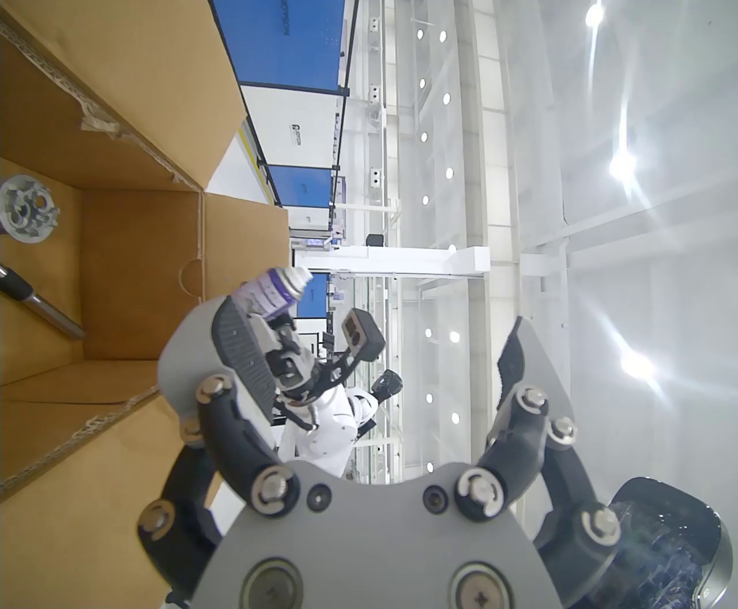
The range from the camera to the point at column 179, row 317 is 0.35 m.
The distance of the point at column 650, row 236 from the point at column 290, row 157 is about 4.42 m.
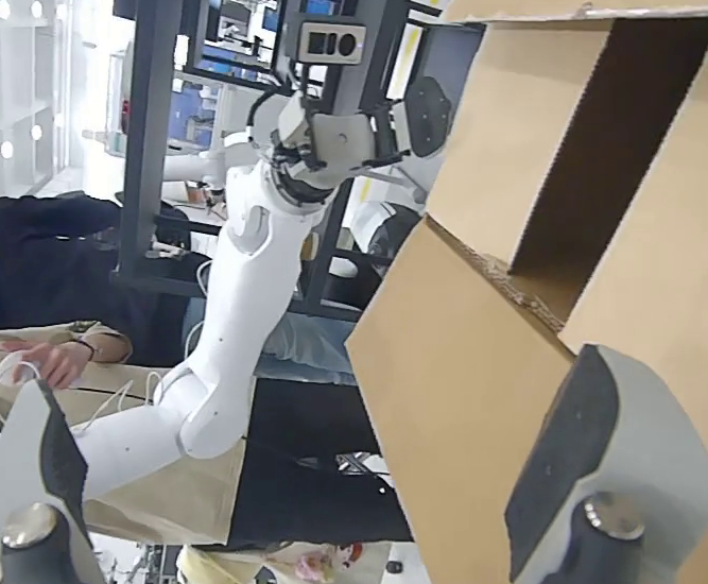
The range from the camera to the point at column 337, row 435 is 1.07 m.
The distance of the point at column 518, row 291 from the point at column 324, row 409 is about 0.85 m.
